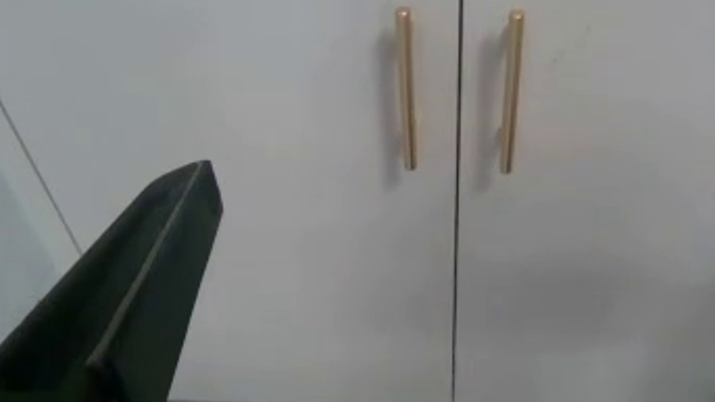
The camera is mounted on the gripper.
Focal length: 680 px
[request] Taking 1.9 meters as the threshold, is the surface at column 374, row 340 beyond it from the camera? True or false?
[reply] false
